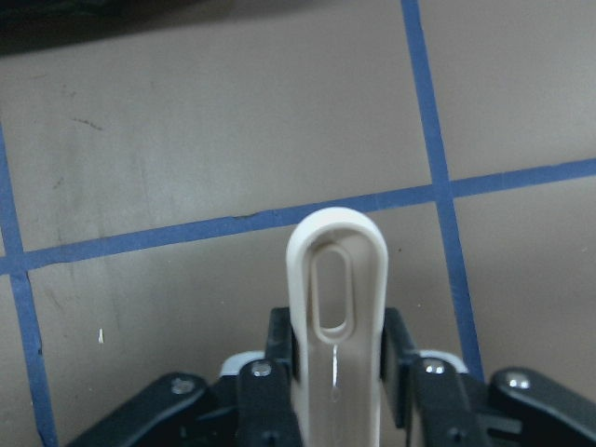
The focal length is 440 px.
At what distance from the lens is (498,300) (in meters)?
0.241

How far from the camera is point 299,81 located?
24.3cm

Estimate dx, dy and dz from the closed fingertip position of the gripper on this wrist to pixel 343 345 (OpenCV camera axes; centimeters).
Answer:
(0.2, 0.6, 0.0)

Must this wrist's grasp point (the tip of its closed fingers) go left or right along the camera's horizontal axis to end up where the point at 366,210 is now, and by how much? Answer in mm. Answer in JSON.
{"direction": "right", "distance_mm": 23}

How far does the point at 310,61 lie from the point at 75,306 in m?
0.187

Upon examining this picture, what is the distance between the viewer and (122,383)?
0.238 meters

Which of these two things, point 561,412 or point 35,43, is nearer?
point 561,412

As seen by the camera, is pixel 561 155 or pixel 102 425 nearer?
pixel 102 425

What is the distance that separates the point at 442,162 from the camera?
243 millimetres

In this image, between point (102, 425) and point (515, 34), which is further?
point (515, 34)

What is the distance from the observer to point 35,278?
9.38 inches

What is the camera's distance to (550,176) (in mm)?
243

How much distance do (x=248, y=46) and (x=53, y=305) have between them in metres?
0.179

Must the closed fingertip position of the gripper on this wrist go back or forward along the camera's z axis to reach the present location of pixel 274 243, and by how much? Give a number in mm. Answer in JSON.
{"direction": "forward", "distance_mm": 81}

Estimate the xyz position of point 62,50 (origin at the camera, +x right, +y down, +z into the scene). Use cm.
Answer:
(-13.5, -9.6, 24.1)

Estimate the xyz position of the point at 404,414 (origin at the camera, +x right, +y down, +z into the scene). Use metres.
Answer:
(0.027, 0.053, 0.119)

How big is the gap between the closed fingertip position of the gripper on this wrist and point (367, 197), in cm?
10.0

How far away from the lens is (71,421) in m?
0.237

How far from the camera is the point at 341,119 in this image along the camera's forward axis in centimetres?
24.3

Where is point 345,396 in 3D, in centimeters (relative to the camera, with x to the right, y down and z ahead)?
(1.5, 6.6, 16.5)

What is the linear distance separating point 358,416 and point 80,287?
0.543 ft

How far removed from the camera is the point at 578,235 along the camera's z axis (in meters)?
0.243

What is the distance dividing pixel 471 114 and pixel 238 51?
0.442 ft

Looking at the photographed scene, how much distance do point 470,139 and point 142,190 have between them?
0.605ft

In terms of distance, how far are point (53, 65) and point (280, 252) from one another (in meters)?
0.164
